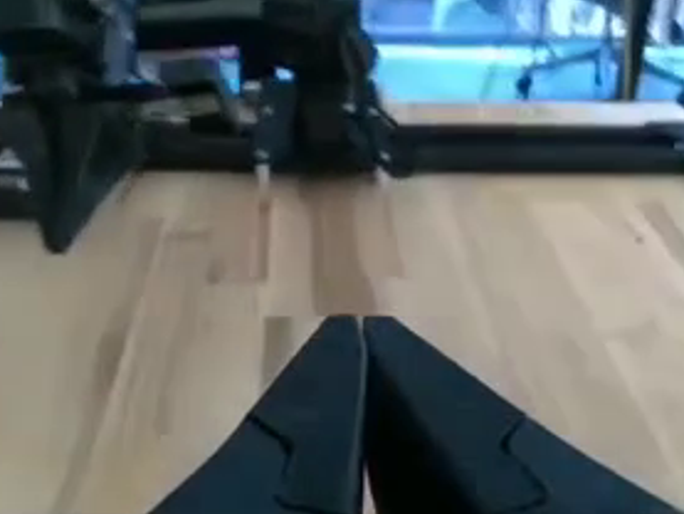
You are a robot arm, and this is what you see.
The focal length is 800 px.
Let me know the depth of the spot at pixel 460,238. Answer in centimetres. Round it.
It's about 64 centimetres away.

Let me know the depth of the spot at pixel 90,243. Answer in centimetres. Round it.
It's about 62 centimetres away.

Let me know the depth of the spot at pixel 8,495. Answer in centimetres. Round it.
It's about 41 centimetres away.

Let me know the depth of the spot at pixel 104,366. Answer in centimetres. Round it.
It's about 49 centimetres away.

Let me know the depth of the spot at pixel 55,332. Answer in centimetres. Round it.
It's about 52 centimetres away.

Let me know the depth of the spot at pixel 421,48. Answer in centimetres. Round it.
It's about 379 centimetres away.

